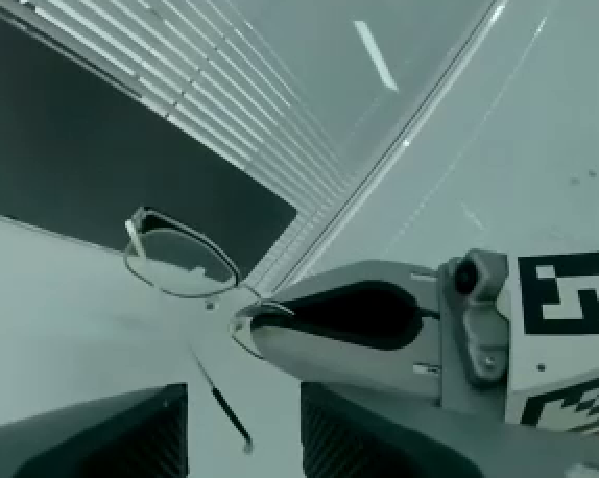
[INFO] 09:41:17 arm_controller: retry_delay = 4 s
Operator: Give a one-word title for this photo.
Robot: Robotics
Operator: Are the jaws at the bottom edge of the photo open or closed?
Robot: They are open.
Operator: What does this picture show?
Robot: A wrist-camera view with a greenish tint shows a pair of glasses by the tip of another gripper, with a dark panel and a slatted rack behind.
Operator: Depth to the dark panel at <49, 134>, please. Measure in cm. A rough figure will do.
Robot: 32
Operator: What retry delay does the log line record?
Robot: The log line records a retry delay of 4 s.
